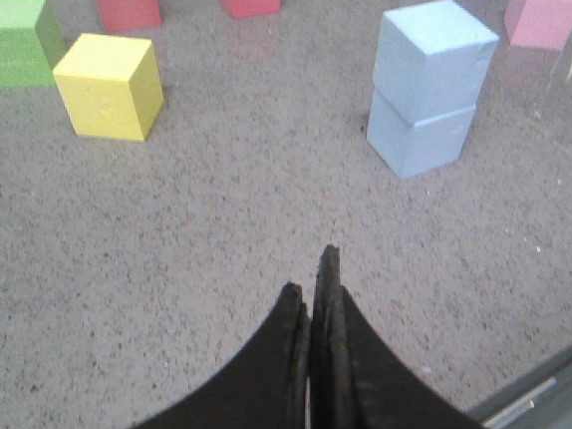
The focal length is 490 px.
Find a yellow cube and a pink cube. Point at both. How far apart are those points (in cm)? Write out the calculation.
Yellow cube: at (107, 76), depth ≈ 38.4 cm
Pink cube: at (125, 11), depth ≈ 53.0 cm
Difference across the image ≈ 11.7 cm
Depth difference = 53.0 - 38.4 = 14.6 cm
Total distance = √(difference across the image² + depth difference²) = √(11.7² + 14.6²) = 18.7 cm
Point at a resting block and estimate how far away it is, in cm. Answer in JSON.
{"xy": [541, 19], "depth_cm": 54.7}
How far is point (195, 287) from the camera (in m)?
0.335
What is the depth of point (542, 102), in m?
0.500
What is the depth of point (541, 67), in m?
0.544
